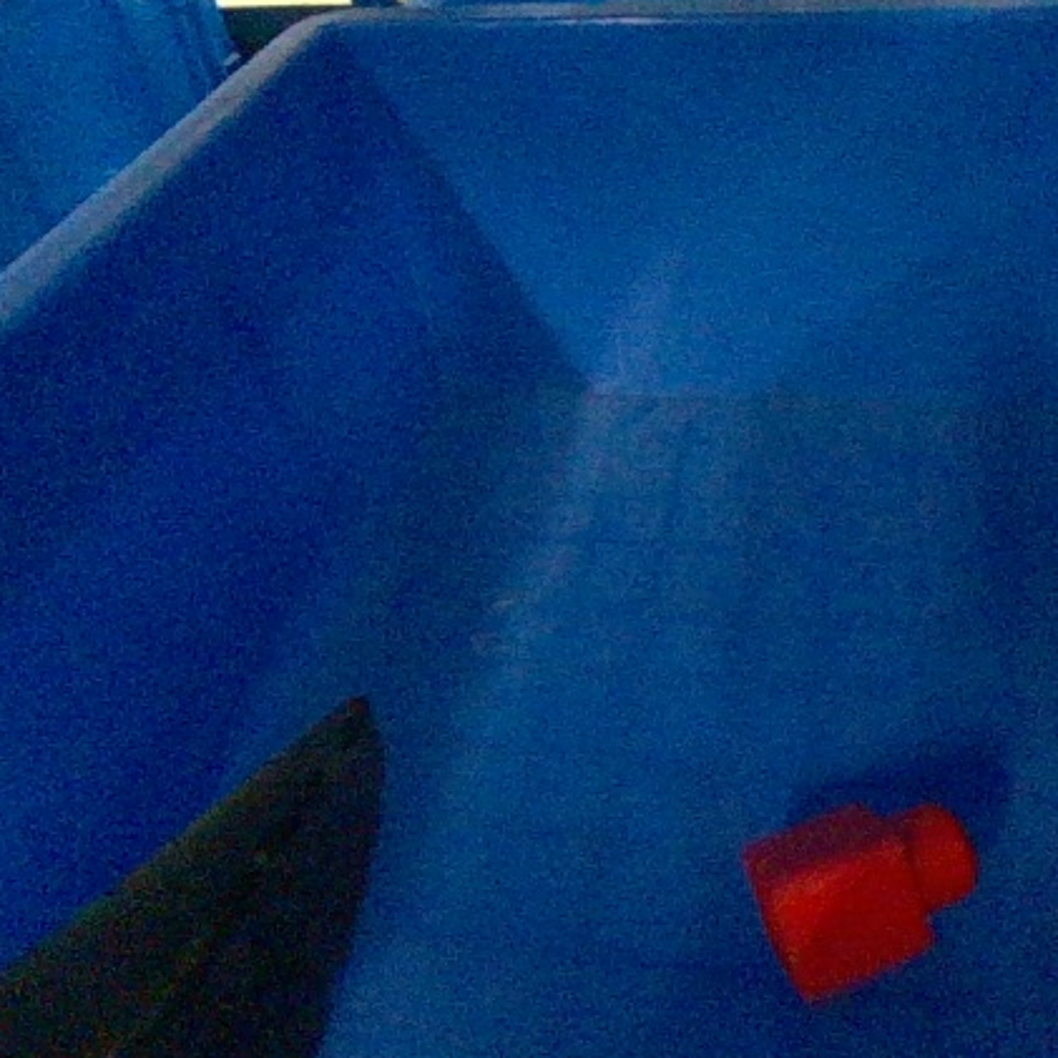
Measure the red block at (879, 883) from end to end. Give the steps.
Physical size ≈ 6.1 cm
Edges: (768, 930), (974, 844)
Apparent size = √((974 − 768)² + (930 − 844)²) = 223 px
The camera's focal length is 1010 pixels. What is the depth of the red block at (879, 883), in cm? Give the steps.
Depth = focal length × physical size ÷ apparent size = 1010 × 6.1 ÷ 223 = 27.6 cm
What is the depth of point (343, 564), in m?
0.38
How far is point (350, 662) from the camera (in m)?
0.37
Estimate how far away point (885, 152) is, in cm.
37.5
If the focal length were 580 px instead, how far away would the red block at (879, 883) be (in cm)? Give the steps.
Depth = focal length × physical size ÷ apparent size = 580 × 6.1 ÷ 223 = 15.9 cm
